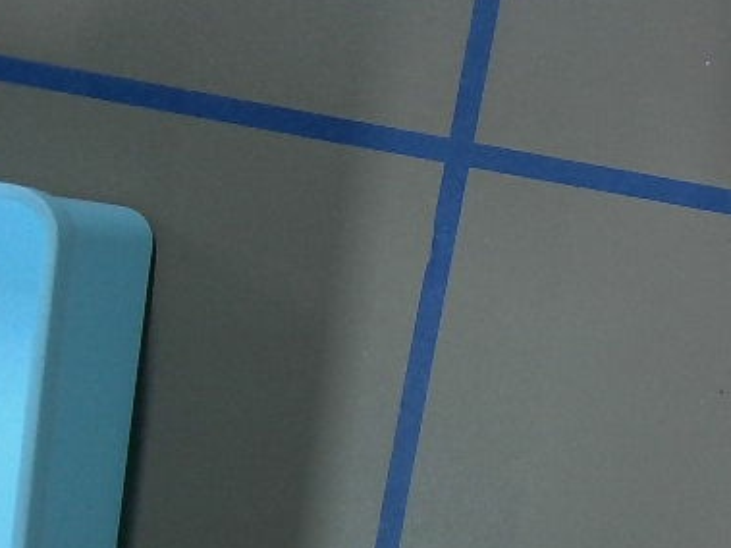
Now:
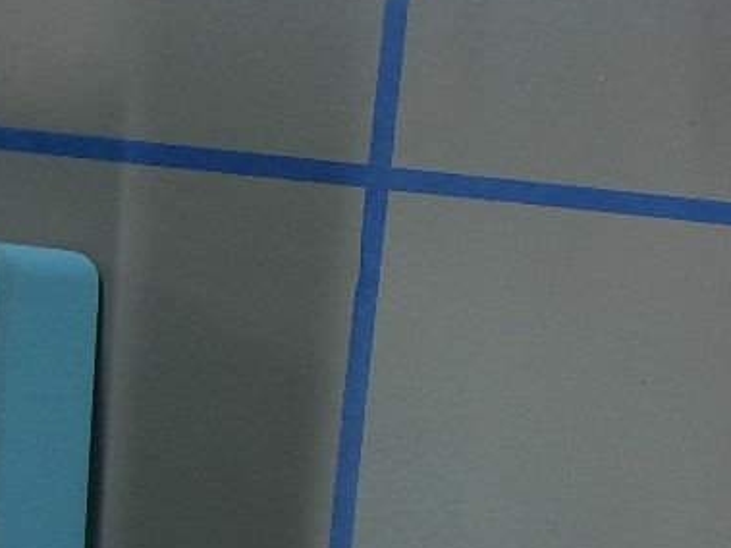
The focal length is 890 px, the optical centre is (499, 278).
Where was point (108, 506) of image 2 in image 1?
[146, 480]
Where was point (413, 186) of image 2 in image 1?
[496, 164]
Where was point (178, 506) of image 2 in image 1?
[219, 485]
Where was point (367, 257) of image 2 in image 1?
[440, 237]
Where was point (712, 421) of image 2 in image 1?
out of view
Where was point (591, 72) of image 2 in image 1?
[695, 56]
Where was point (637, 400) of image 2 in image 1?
[713, 409]
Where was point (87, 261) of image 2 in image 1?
[143, 219]
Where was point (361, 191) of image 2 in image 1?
[439, 166]
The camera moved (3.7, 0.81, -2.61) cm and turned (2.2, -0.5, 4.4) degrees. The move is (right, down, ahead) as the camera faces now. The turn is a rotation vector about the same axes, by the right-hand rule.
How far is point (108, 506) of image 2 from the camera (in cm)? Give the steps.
Match in image 1: (146, 480)
Lens distortion: small
Without the rotation = (146, 480) rotated by (-2.2, 0.5, -4.4) degrees = (169, 542)
Disparity in x = 169 - 108 = 61 px
Pixels from centre = 169 - 499 = -330 px
Depth = (focal length * move right - pixels from centre * move ahead) / disparity = (890 * 3.7 - (-330) * (-2.61)) / 61 = (3293 - 861.3) / 61 = 2431.7 / 61 = 39.9 cm
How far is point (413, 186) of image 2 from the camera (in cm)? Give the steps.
Match in image 1: (496, 164)
Lens distortion: small
Without the rotation = (496, 164) rotated by (-2.2, 0.5, -4.4) degrees = (496, 199)
Disparity in x = 496 - 413 = 83 px
Pixels from centre = 496 - 499 = -3 px
Depth = (focal length * move right - pixels from centre * move ahead) / disparity = (890 * 3.7 - (-3) * (-2.61)) / 83 = (3293 - 7.83) / 83 = 3285.17 / 83 = 39.6 cm
